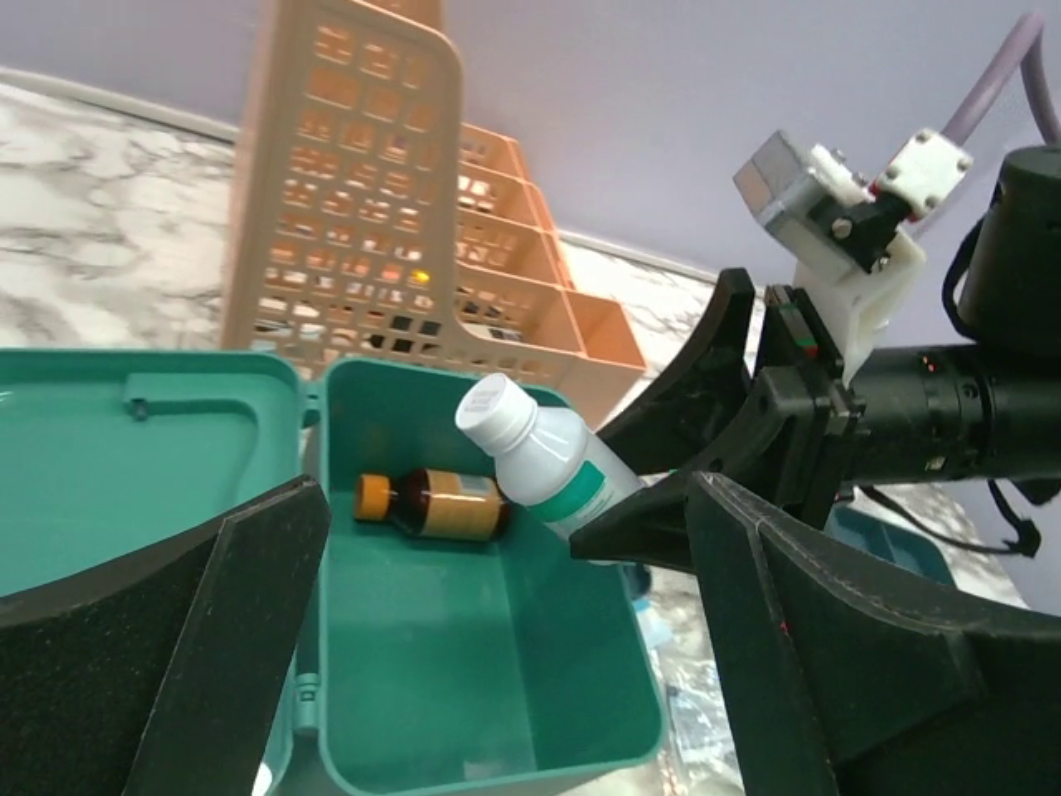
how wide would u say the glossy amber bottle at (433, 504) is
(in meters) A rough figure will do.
0.04
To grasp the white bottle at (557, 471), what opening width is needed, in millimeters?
44
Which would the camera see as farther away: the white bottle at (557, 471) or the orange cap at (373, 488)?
orange cap
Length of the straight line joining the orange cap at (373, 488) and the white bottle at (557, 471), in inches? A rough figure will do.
7
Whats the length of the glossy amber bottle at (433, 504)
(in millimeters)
102
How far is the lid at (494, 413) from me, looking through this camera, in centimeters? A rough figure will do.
25
